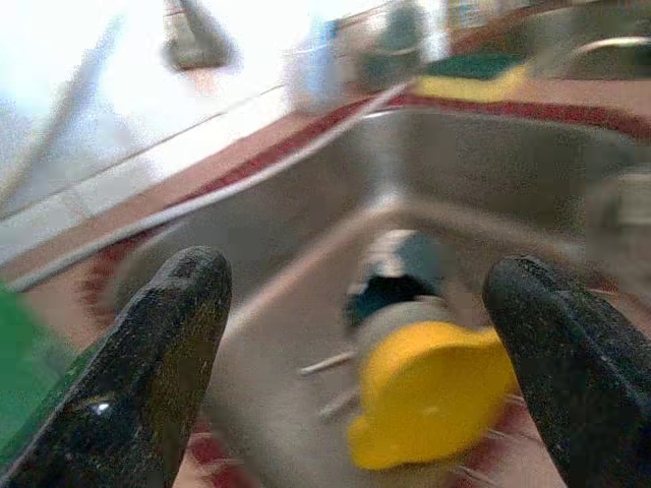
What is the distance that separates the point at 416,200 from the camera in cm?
53.6

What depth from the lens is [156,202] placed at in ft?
1.310

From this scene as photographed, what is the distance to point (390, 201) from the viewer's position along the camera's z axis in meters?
0.544

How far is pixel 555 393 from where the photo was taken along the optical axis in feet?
0.244

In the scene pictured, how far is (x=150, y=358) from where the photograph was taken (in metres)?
0.063

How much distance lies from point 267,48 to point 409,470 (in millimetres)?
453

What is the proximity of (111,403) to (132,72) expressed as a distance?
409mm

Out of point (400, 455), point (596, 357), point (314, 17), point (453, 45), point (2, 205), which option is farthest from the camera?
point (453, 45)

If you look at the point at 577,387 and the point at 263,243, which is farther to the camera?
the point at 263,243

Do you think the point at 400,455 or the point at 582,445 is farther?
the point at 400,455

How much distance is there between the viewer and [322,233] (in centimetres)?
50.7

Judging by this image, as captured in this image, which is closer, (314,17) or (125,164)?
(125,164)

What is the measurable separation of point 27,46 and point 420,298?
0.372m

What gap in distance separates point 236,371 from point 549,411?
0.364 meters

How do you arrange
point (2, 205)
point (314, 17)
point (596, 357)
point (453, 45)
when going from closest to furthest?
point (596, 357) → point (2, 205) → point (314, 17) → point (453, 45)

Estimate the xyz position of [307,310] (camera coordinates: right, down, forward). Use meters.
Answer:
(-0.022, 0.076, 0.447)

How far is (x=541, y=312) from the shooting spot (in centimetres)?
7.9

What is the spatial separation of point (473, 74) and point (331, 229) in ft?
0.764

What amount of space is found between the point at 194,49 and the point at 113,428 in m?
0.388

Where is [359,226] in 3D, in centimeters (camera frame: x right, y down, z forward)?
(4.0, -1.8, 53.0)

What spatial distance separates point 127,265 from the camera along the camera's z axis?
1.116ft

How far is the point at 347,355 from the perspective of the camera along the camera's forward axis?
394mm

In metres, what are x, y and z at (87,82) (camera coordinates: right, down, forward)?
(-0.214, -0.140, 0.366)
